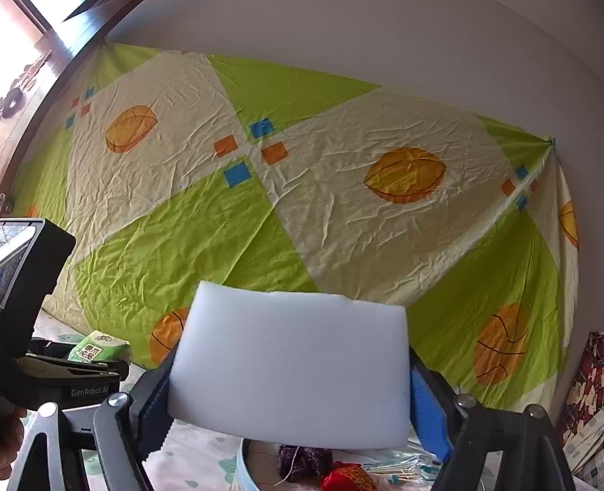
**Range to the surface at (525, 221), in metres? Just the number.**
0.444

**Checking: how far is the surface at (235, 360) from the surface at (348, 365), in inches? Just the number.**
1.6

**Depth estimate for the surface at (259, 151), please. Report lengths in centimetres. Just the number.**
45.5

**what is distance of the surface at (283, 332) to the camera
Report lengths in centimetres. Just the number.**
9.4

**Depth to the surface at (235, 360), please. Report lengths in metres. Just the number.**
0.086

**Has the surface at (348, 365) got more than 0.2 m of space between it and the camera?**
No.

